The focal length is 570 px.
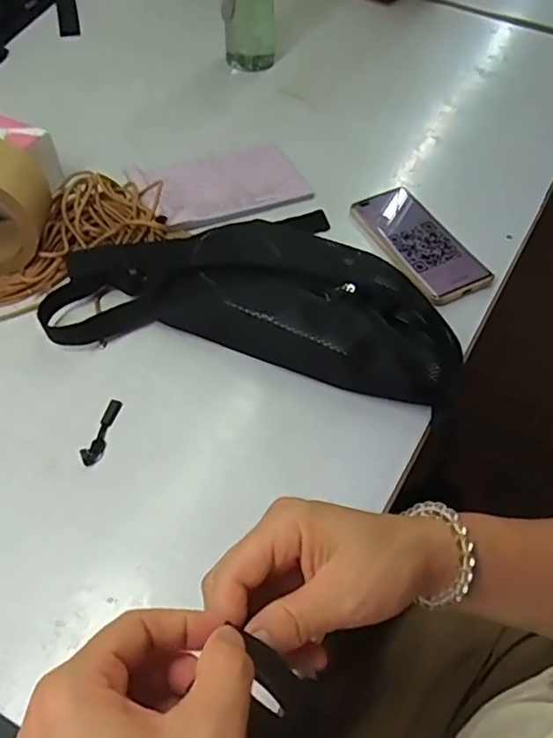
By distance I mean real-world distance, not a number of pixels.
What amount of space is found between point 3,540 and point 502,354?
5.668ft

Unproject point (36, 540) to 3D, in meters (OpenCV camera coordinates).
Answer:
(-0.174, 0.124, 0.411)

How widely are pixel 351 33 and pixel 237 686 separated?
1.126 meters

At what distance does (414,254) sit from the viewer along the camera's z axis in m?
0.594

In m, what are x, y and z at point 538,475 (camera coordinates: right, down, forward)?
(0.853, 0.345, 1.849)

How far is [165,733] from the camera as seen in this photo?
0.184 meters

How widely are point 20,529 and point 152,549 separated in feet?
0.322

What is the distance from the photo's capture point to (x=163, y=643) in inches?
9.18

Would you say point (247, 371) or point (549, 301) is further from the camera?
point (549, 301)

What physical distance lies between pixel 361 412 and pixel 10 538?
29.1cm

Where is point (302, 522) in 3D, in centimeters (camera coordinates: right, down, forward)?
(1.3, 7.5, 27.5)

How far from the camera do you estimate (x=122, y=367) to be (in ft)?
1.646

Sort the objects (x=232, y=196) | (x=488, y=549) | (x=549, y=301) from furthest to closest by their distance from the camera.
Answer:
(x=549, y=301) → (x=232, y=196) → (x=488, y=549)

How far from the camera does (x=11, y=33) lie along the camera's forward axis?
82.5 centimetres

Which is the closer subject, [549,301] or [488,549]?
[488,549]

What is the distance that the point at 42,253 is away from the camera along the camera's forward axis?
54.0 centimetres

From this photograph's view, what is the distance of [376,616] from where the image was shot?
268 mm

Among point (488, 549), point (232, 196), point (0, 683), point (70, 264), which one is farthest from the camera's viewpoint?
point (232, 196)

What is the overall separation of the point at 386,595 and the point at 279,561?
53 mm

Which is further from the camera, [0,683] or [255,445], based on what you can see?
[255,445]

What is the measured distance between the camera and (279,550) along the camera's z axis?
271 mm

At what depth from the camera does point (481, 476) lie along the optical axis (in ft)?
6.092

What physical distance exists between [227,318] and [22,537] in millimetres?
236
